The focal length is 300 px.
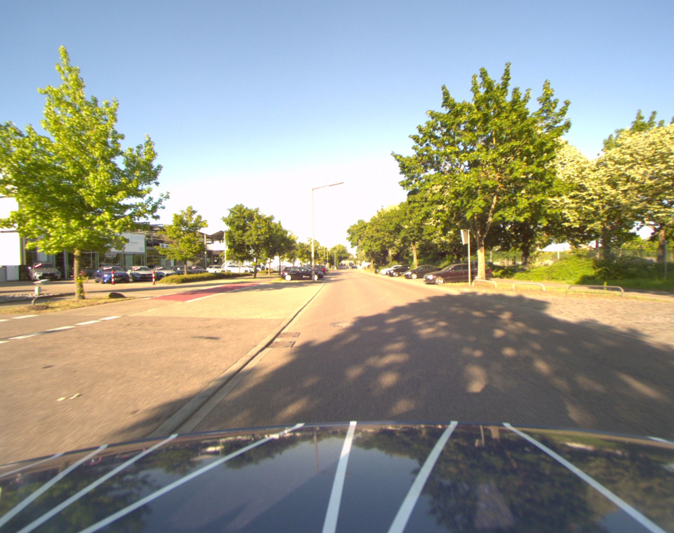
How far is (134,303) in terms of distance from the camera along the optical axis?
1263 cm

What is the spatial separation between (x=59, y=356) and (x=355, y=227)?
6814cm

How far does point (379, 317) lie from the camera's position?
31.1ft

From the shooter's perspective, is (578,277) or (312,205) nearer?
(578,277)

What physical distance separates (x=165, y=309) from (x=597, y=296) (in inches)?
665

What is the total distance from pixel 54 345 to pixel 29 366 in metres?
1.33

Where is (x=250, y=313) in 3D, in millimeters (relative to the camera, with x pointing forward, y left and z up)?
(10451, 2962, -1644)

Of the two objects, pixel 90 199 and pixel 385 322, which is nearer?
pixel 385 322

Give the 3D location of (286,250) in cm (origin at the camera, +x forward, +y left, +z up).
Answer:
(5114, 840, 255)

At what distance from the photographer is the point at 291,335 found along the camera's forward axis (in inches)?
292

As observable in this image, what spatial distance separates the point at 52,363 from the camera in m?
5.30

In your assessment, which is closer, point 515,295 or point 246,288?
point 515,295

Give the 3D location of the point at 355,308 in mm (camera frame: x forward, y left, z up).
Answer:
(11375, -763, -1634)

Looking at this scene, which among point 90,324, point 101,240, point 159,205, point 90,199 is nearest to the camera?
point 90,324

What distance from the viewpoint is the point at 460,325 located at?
785 centimetres

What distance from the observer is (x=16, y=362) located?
5.36m

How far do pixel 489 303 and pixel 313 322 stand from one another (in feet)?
26.0

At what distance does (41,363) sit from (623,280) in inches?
919

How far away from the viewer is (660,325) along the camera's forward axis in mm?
6957

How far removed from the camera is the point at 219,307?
1185cm

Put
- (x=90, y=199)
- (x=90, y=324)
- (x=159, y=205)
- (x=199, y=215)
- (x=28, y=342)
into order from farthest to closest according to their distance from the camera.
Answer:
(x=199, y=215) > (x=159, y=205) > (x=90, y=199) > (x=90, y=324) > (x=28, y=342)

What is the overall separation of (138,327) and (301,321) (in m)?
4.23

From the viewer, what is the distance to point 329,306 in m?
12.1
